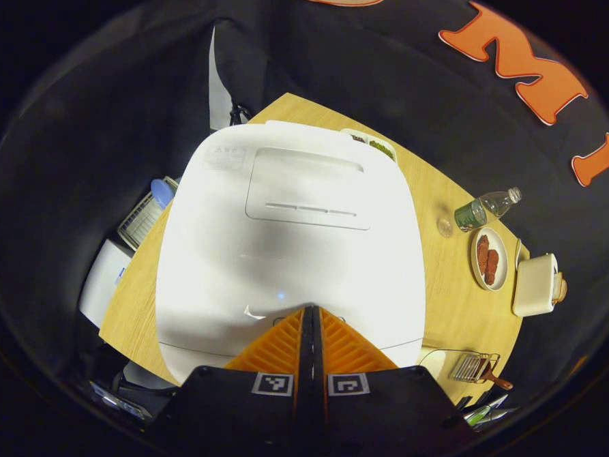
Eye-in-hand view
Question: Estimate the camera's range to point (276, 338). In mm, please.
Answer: 110 millimeters.

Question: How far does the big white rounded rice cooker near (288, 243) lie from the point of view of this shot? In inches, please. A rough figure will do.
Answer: 7 inches.

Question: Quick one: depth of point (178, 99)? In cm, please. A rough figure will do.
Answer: 61 centimeters.

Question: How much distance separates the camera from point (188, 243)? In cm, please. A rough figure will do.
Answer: 15 centimeters.

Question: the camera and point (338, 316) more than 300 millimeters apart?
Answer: No.

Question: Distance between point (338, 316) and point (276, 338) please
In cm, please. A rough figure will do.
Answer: 6 centimeters.

